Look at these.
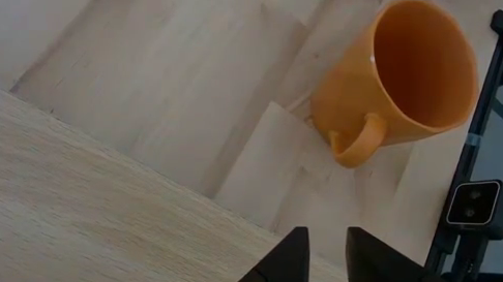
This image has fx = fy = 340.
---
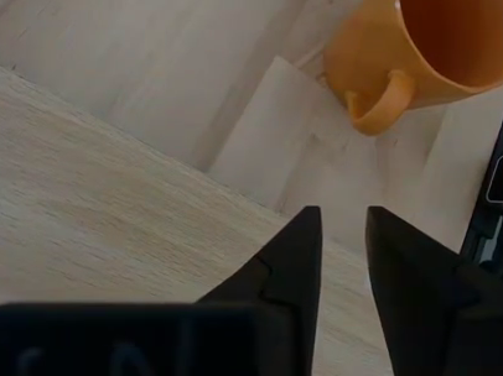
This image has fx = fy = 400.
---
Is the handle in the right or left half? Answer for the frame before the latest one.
Right

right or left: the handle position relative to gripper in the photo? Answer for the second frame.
Right

